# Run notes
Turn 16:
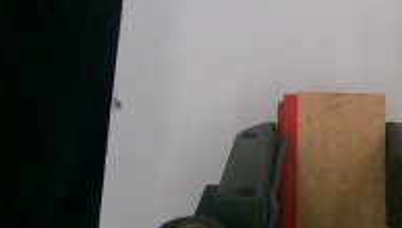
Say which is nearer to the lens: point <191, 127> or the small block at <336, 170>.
the small block at <336, 170>
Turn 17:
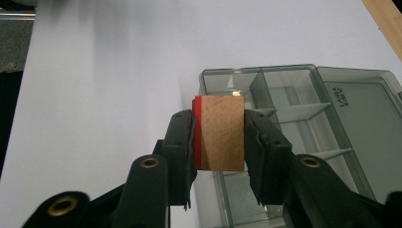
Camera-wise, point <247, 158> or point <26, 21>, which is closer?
point <247, 158>
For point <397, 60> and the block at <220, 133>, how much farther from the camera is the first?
23.7 cm
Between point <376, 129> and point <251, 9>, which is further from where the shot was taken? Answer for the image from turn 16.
point <251, 9>
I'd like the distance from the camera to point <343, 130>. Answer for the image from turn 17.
21.0 cm
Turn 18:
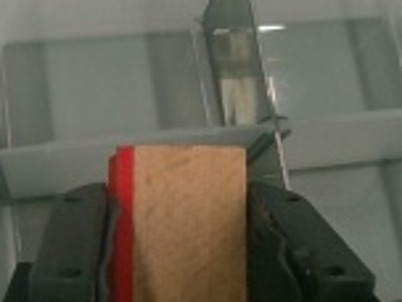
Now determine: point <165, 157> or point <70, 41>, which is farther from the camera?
point <70, 41>
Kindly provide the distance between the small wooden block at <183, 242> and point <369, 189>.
10.4 cm
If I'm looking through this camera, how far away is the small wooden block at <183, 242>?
8.5 cm
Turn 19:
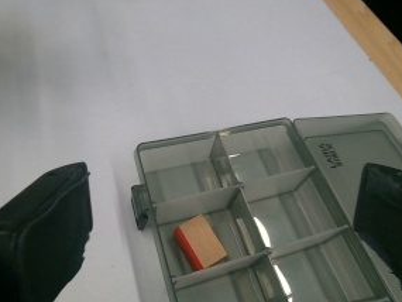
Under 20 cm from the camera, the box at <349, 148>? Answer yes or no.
no
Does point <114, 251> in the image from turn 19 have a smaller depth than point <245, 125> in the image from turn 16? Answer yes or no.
no
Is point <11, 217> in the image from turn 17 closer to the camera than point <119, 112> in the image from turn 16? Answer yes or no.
no
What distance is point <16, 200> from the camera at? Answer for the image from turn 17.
18.5 cm
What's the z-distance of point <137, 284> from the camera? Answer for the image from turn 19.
21.2 cm
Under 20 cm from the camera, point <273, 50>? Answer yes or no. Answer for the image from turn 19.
no
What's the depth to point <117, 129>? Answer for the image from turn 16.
13.8 cm
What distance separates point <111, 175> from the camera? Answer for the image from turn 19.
25.4 cm
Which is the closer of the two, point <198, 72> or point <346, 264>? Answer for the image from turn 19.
point <346, 264>
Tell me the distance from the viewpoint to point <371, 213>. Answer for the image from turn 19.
8.5 cm
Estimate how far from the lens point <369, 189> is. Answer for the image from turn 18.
17.6 cm
